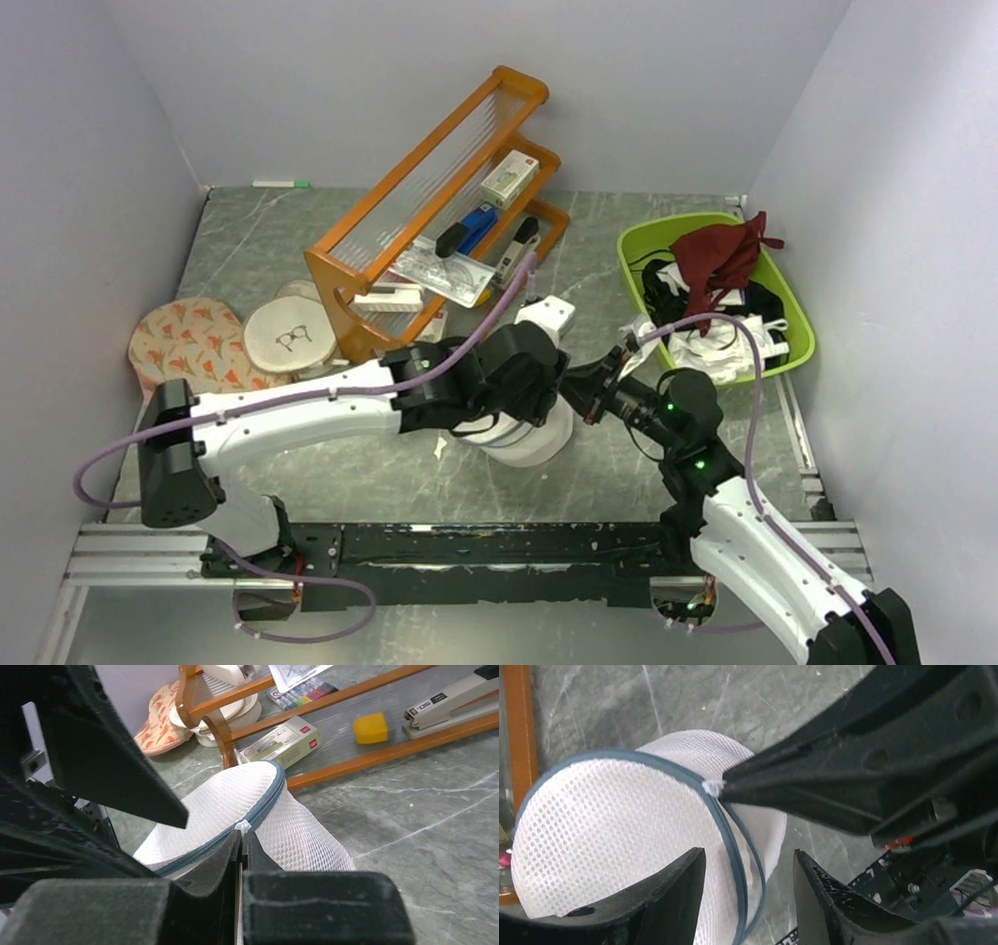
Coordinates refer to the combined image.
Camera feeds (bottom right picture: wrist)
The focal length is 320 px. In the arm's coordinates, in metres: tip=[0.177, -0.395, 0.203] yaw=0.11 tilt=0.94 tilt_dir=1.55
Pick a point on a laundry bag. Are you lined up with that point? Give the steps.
Laundry bag: at (612, 831)
Spot straight below the gripper: (743, 852)
Error right in the picture ≈ -0.073 m
Error up in the picture ≈ 0.010 m
Picture right, in the arm's axes = (cos(yaw), sin(yaw)) = (cos(0.11), sin(0.11)) = (0.994, 0.110)
Picture up, in the arm's axes = (-sin(yaw), cos(yaw)) = (-0.110, 0.994)
Move = error right × picture right + error up × picture up = -0.073 × (0.994, 0.110) + 0.010 × (-0.110, 0.994) = (-0.074, 0.002) m
Target = tip + move = (0.177, -0.395) + (-0.074, 0.002) = (0.103, -0.393) m
Distance to move = √((-0.074)² + 0.002²) = 0.074 m
Lined up (within 0.02 m)? 0.074 ≥ 0.02, so no
